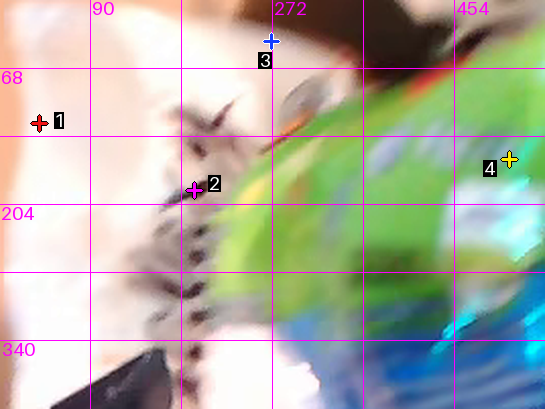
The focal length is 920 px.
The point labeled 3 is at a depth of 7.5 inches.
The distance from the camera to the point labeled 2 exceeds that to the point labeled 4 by 2.8 inches.
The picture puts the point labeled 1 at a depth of 7.4 inches.
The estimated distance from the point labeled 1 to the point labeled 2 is 1.3 inches.
